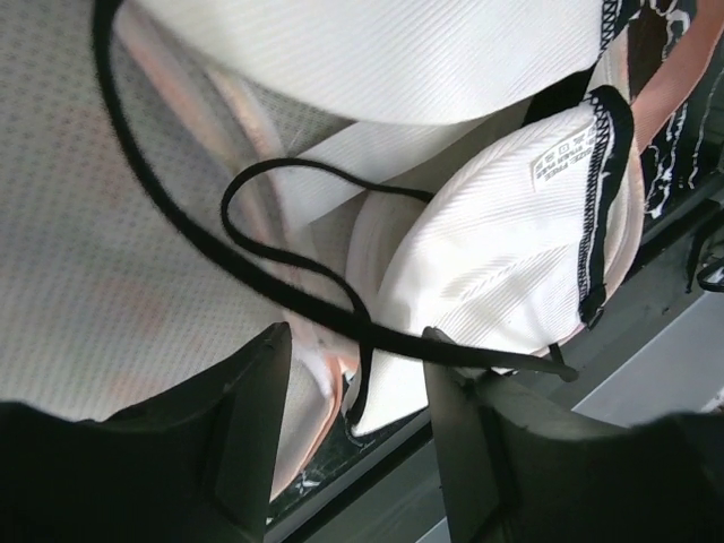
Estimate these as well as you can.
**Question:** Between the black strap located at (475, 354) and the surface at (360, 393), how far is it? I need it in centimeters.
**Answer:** 5.6 cm.

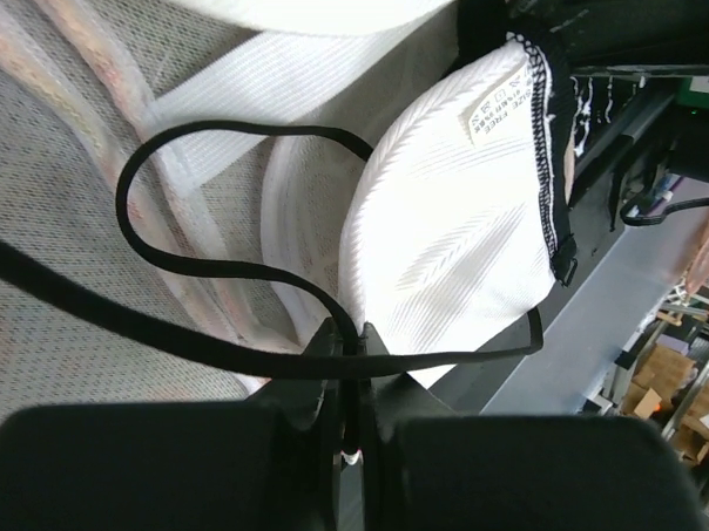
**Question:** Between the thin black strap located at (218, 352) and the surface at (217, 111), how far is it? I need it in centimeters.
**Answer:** 7.6 cm.

